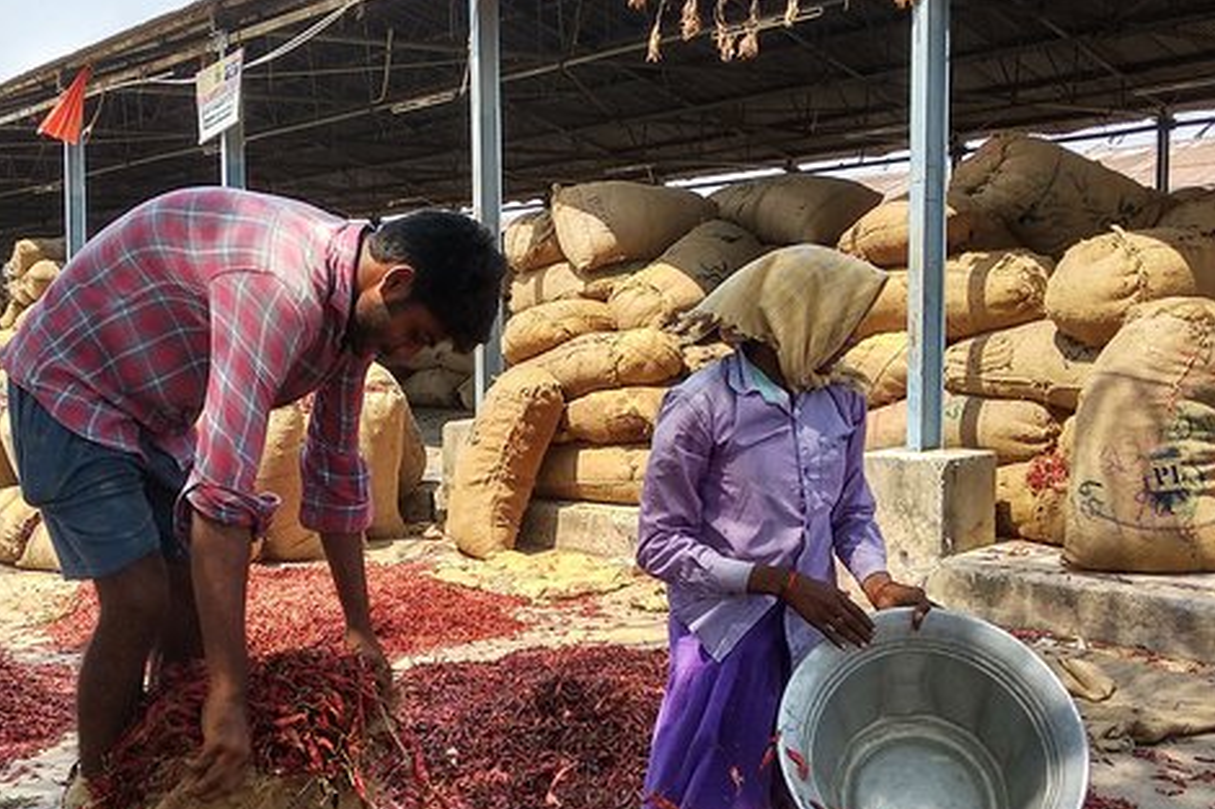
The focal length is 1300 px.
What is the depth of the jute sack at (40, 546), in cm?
877.3
